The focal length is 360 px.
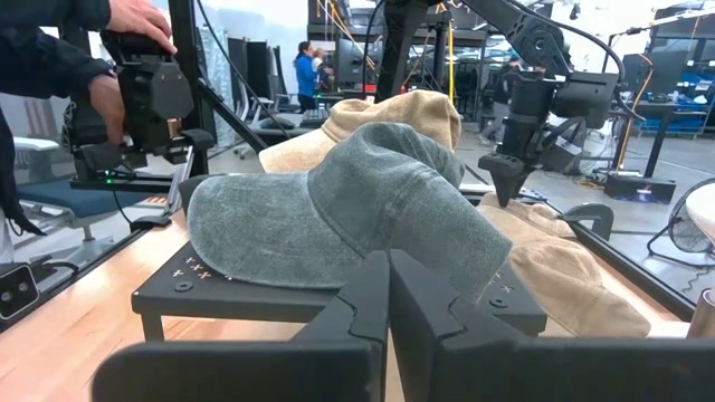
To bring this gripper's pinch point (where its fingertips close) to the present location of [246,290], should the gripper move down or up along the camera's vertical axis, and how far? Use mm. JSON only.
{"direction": "down", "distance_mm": 29}

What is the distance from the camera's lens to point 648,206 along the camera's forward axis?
11.693ft

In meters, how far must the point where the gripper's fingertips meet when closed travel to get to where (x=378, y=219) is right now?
0.083

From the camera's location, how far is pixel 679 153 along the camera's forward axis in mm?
5028

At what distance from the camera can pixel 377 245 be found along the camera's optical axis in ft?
0.635

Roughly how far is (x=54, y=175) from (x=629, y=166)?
5265 millimetres

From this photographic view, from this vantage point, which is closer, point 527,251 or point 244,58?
point 527,251

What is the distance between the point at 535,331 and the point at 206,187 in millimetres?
216

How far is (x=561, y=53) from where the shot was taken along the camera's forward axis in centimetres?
50.5

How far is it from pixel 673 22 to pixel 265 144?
566.5cm

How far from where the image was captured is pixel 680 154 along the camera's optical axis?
4.979 metres

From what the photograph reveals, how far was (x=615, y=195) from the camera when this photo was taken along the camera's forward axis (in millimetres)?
3658

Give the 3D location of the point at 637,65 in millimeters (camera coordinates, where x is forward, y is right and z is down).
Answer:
(3831, 3025, -1479)

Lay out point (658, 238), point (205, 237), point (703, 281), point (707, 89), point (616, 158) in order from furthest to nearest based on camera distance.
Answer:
point (707, 89) > point (616, 158) > point (658, 238) > point (703, 281) > point (205, 237)

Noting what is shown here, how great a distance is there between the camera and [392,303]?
89 millimetres

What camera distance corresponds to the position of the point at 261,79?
17.211 ft

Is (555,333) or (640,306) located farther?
(640,306)

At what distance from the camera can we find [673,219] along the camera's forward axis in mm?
2512

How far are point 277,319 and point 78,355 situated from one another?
262mm

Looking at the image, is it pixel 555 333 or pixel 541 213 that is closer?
pixel 555 333

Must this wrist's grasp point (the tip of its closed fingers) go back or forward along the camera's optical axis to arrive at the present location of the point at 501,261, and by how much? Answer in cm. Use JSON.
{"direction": "forward", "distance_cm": 6.2}

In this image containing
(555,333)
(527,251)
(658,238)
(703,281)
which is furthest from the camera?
(658,238)

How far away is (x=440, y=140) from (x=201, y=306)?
0.719 ft

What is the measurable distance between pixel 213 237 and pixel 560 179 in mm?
4816

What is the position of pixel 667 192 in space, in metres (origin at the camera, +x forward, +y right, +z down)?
(3.523, 3.079, -0.107)

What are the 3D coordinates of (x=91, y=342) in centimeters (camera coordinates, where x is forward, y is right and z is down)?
(34.4, -25.3, 13.3)

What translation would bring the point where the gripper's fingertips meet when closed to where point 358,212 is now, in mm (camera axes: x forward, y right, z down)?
(91, -9, -13)
